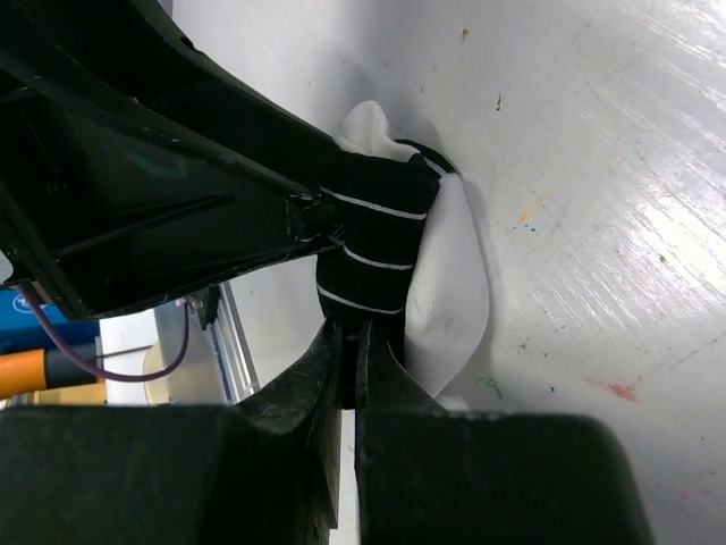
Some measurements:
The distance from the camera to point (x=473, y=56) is 12.5 cm.
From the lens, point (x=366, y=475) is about 3.1 cm away.
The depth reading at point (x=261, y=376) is 33.1 cm.
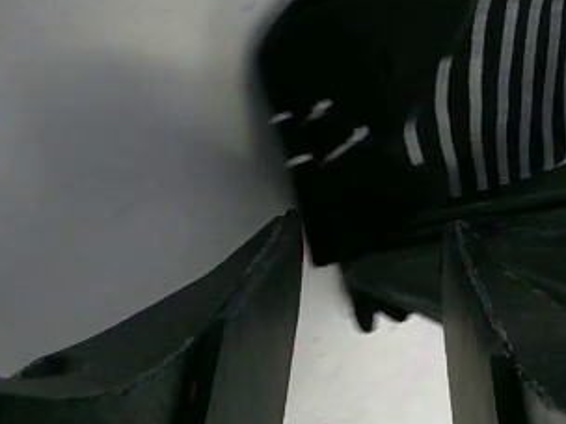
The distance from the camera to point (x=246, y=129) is 16.0 cm.
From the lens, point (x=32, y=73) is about 12.8 cm away.
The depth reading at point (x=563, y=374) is 7.2 cm.
